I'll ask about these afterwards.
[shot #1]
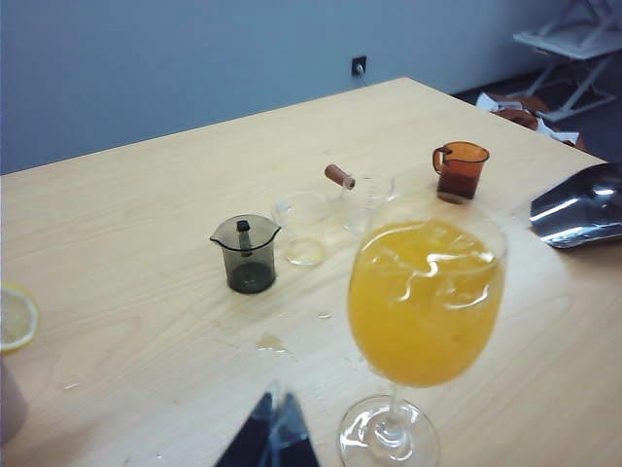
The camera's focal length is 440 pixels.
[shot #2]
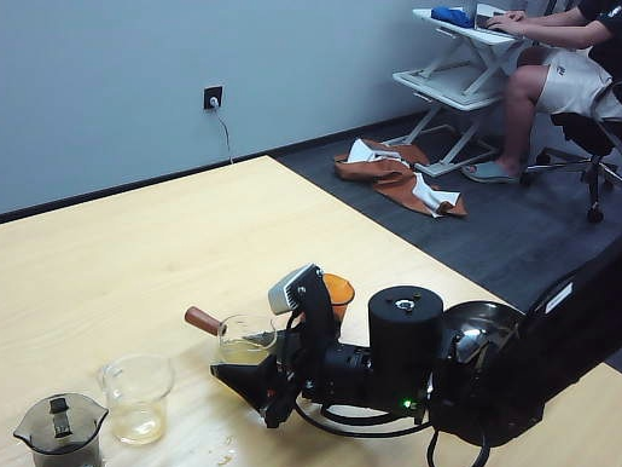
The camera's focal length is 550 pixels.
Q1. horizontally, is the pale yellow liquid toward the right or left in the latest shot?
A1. left

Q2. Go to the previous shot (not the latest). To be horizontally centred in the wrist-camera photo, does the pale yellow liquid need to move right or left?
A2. left

